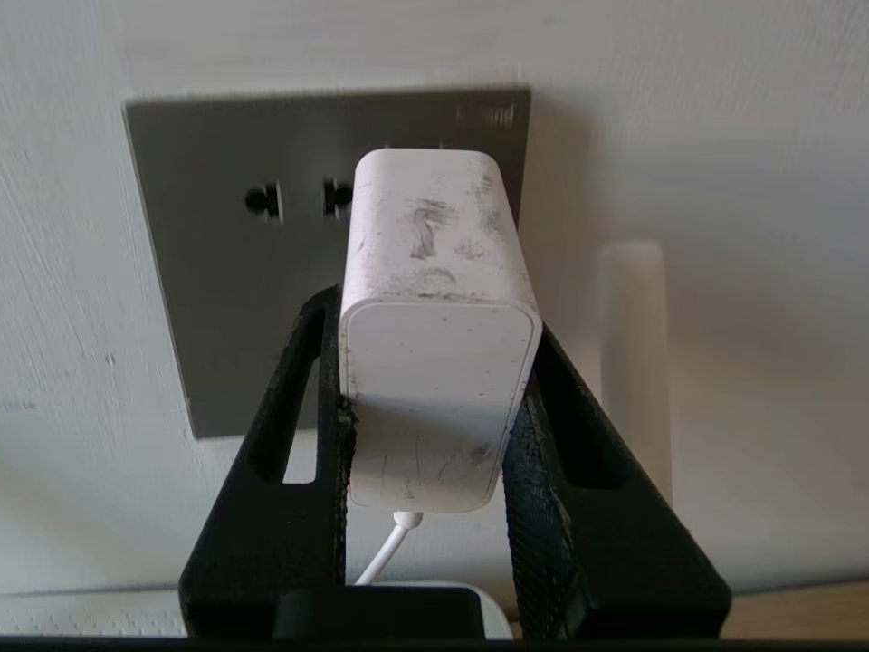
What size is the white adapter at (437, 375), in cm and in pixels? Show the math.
Real size ≈ 6.9 cm
Endpoints: (428, 511), (452, 150)
Apparent size = √((452 - 428)² + (511 - 150)²) = 362 px
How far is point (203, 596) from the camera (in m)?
0.064
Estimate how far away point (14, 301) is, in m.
0.148
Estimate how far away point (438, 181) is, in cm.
10.7
